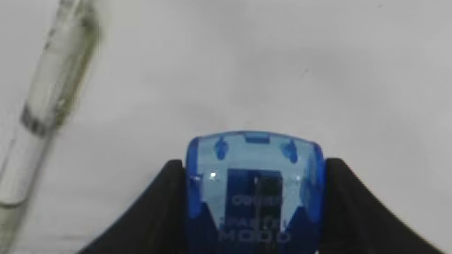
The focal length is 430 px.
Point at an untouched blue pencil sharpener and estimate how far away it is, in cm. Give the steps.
Pixel: (257, 183)
Endpoints: (187, 214), (320, 214)
Size in the image = 320 - 187 = 133 px
Real size ≈ 3.2 cm
Distance = focal length · real size / size in the image = 430 · 3.2 / 133 = 10.3 cm
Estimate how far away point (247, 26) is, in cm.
16.8
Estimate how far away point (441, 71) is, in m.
0.180
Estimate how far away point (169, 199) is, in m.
0.093
